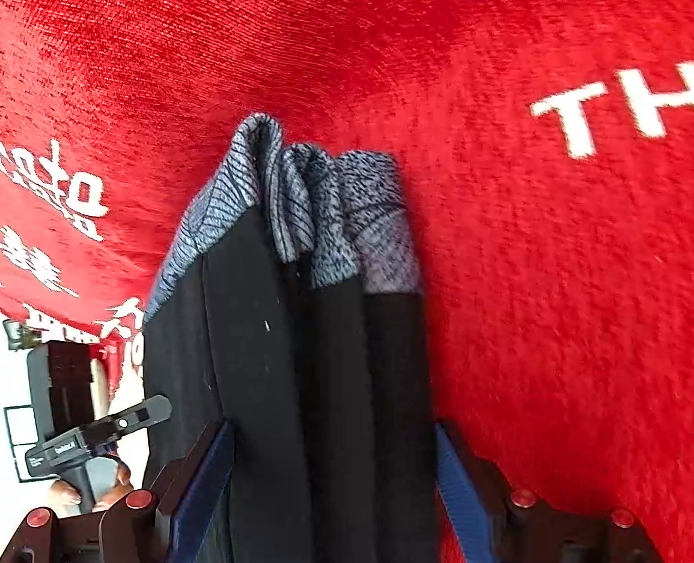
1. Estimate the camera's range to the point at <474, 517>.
Depth: 2.8 inches.
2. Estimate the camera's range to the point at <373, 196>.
Depth: 5.2 inches.
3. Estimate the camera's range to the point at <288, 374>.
Depth: 4.2 inches.
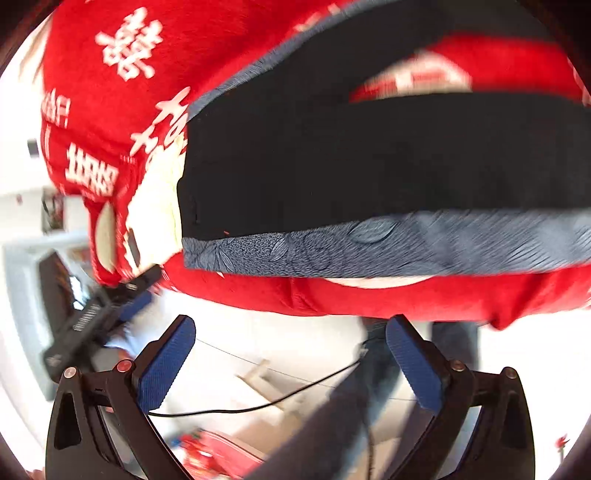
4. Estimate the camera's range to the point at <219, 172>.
Depth: 13.6 inches.
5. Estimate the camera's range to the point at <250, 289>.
Depth: 14.1 inches.
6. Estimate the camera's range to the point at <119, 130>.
Depth: 20.0 inches.
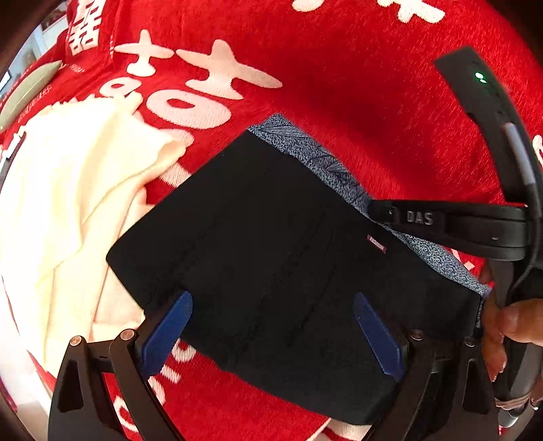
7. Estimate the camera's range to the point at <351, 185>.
Depth: 6.3 inches.
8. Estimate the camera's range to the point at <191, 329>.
Depth: 4.1 inches.
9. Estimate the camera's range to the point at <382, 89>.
Depth: 5.9 inches.
